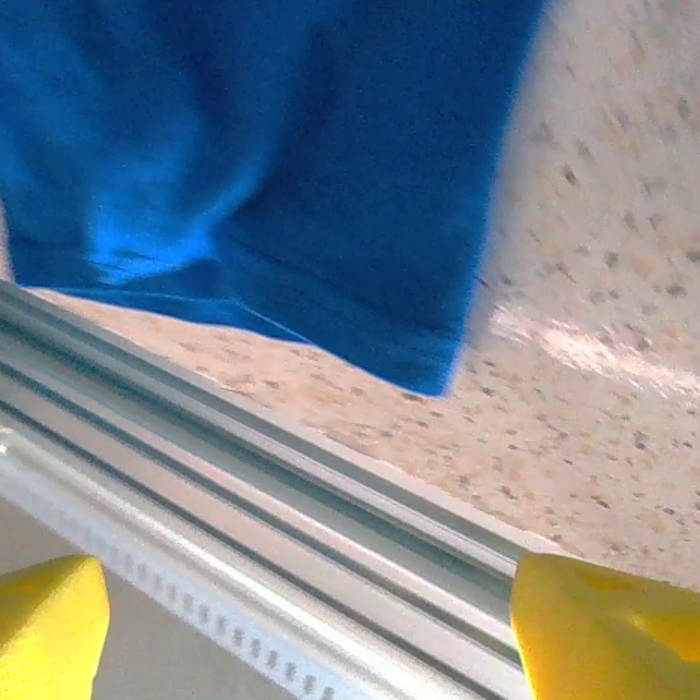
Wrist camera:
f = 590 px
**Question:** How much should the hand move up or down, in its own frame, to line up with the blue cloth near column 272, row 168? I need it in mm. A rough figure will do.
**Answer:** up 50 millimeters

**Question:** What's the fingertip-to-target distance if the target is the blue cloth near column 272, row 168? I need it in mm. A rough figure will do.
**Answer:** 108 millimeters

